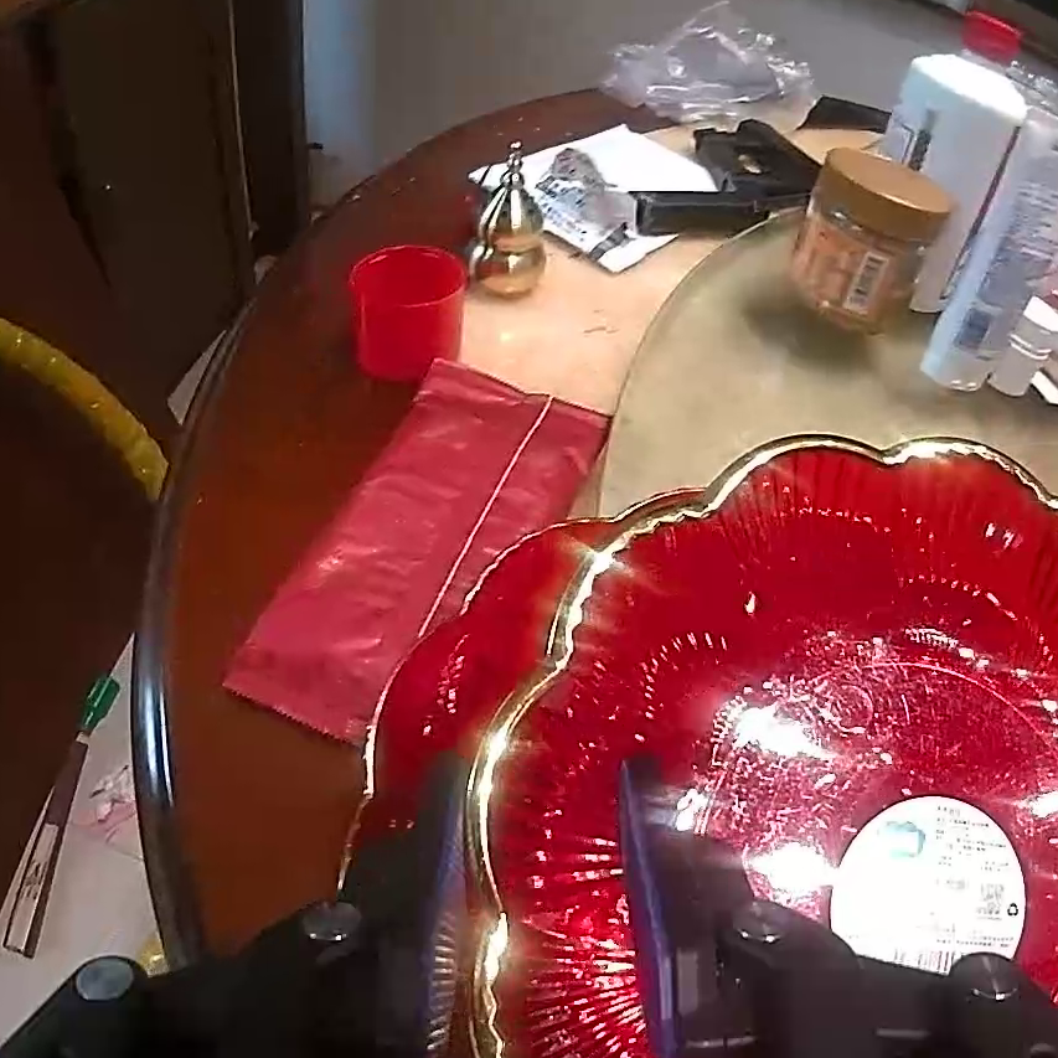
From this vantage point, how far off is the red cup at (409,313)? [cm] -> 31.1 centimetres
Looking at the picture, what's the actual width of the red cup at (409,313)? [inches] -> 1.9 inches
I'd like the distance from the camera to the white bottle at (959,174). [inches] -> 12.0 inches
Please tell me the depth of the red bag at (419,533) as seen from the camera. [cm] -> 26.9 centimetres
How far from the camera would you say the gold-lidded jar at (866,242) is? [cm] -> 31.9 centimetres
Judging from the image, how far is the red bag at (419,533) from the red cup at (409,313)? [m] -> 0.108 metres
